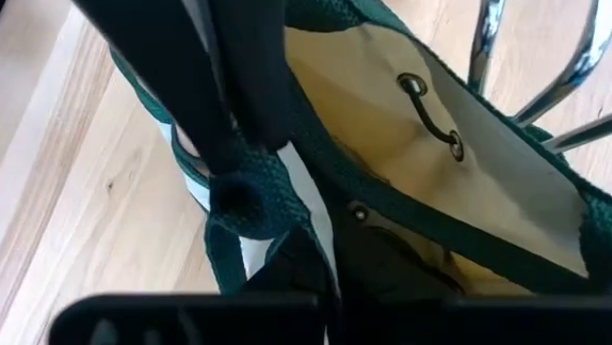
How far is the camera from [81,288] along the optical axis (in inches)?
8.72

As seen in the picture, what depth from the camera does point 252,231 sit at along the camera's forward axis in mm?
93

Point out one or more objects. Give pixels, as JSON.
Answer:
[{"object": "dark green loop handle", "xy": [232, 176]}]

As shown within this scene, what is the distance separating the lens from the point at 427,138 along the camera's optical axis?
9.9 cm

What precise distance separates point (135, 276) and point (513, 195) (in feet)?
0.71

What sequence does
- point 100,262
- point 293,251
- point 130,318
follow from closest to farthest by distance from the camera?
point 130,318 < point 293,251 < point 100,262

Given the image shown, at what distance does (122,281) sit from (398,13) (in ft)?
0.83

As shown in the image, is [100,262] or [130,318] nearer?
[130,318]

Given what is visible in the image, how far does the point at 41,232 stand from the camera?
22.3 centimetres

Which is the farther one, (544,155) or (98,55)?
(98,55)

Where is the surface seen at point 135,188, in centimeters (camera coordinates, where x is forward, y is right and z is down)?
(22.5, -11.3, 1.0)

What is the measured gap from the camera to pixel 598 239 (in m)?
0.09

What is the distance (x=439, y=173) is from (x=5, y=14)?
0.988 ft

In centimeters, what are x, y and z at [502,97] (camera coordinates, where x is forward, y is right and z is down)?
(22.8, 12.9, -4.9)

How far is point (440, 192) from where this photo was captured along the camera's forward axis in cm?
10.1

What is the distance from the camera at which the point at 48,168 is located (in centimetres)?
22.5

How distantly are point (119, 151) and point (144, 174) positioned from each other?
0.077 feet

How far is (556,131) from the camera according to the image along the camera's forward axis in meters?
0.23
